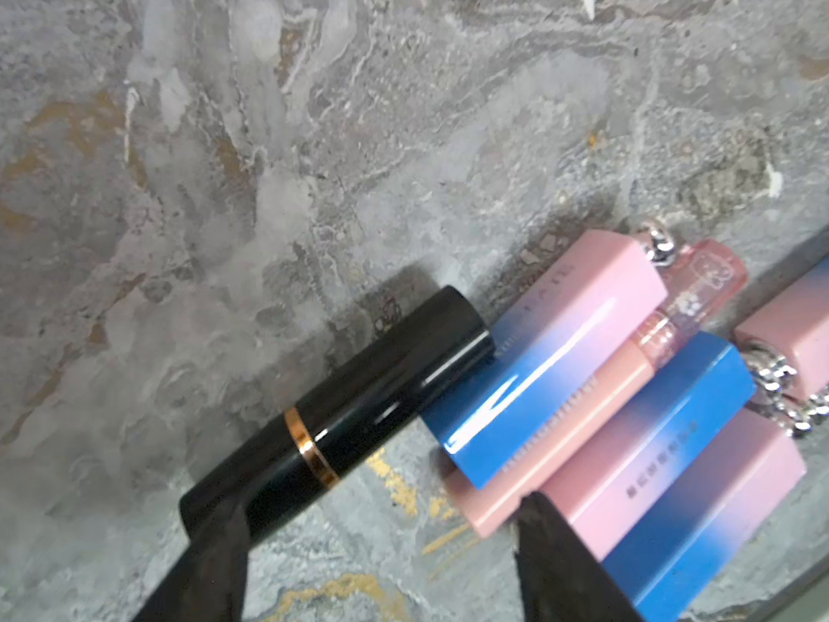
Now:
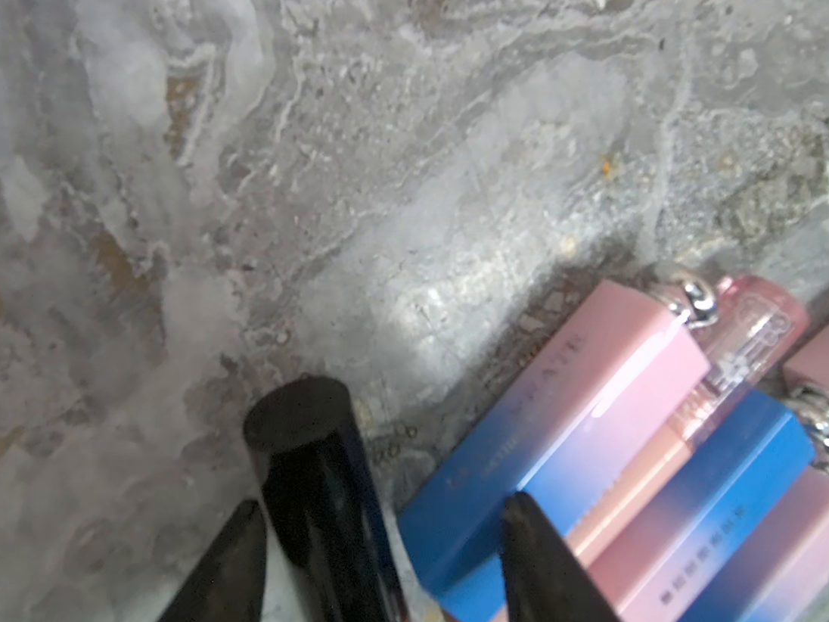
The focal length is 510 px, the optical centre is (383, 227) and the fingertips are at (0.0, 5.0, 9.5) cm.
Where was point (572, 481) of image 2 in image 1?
[554, 374]
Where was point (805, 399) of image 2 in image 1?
[752, 353]
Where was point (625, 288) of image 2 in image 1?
[604, 231]
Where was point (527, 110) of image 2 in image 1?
[534, 87]
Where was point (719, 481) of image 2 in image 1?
[675, 399]
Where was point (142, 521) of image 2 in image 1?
[219, 370]
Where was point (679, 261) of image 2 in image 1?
[647, 217]
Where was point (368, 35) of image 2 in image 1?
[423, 17]
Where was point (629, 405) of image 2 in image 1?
[602, 317]
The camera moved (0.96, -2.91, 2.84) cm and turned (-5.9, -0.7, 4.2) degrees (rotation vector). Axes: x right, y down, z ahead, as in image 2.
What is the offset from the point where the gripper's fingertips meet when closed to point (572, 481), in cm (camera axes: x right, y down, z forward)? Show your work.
Same point in image 1: (554, 374)
Lens distortion: small
With the camera's turn undone = (554, 374) rotated by (5.9, 0.7, -4.2) degrees = (565, 306)
Disparity in y = 306 − 481 = -175 px
Pixels from centre = 306 − 227 = 79 px
Depth = (focal length × move down − pixels from centre × move ahead) ÷ disparity = (510 × (-2.91) − 79 × 2.84) ÷ (-175) = (-1484.1 − 224.36) ÷ (-175) = -1708.46 ÷ (-175) = 9.8 cm
Right of the camera ≈ 3.6 cm
Down from the camera ≈ 4.5 cm
Offset = (right, down, depth) − fingertips = (3.6, 4.5, 9.8) − (0.0, 5.0, 9.5) = (3.6, -0.5, 0.3) cm
Between the fingers? maybe
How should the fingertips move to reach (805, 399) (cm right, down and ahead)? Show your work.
Same point in image 1: (752, 353)
Lens distortion: small
With the camera's turn undone = (752, 353) rotated by (5.9, 0.7, -4.2) degrees = (761, 272)
Disparity in y = 272 − 399 = -127 px
Pixels from centre = 272 − 227 = 45 px
Depth = (focal length × move down − pixels from centre × move ahead) ÷ disparity = (510 × (-2.91) − 45 × 2.84) ÷ (-127) = (-1484.1 − 127.8) ÷ (-127) = -1611.9 ÷ (-127) = 12.7 cm
Right of the camera ≈ 10.6 cm
Down from the camera ≈ 4.0 cm
Offset = (right, down, depth) − fingertips = (10.6, 4.0, 12.7) − (0.0, 5.0, 9.5) = (10.6, -1.0, 3.2) cm
Between the fingers? no
